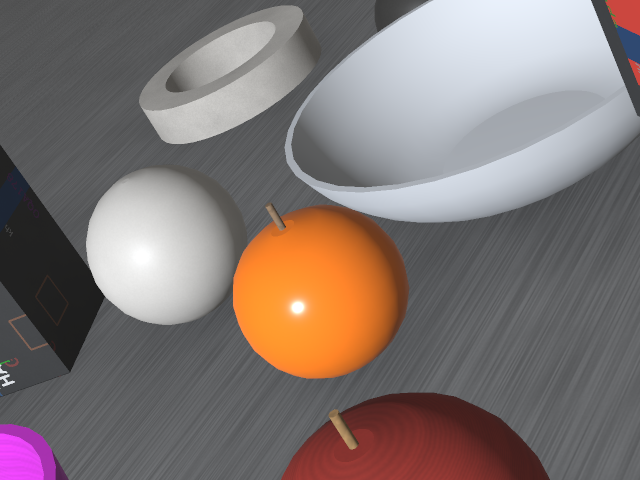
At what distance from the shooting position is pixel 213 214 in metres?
0.454

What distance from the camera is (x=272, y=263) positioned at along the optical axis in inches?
14.71

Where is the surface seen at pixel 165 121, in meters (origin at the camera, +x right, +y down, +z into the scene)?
(-0.090, -0.069, 0.664)

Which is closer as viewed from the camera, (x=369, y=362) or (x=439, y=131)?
(x=369, y=362)

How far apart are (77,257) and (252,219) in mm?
84

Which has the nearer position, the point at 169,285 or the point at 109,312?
the point at 169,285

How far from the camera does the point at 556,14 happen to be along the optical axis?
504mm

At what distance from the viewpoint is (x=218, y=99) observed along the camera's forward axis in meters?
0.641

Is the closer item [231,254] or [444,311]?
[444,311]

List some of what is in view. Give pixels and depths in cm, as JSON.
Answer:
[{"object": "bowl", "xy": [465, 111], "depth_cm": 50.9}]

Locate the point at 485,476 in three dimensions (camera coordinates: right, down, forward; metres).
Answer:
(0.036, 0.051, 0.247)

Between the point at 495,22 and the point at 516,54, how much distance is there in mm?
19

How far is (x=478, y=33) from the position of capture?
0.520 meters

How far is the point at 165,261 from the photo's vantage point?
444mm

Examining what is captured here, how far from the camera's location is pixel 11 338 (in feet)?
1.617

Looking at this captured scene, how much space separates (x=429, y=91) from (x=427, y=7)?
40mm

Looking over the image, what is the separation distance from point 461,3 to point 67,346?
0.235m

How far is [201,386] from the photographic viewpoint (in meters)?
0.439
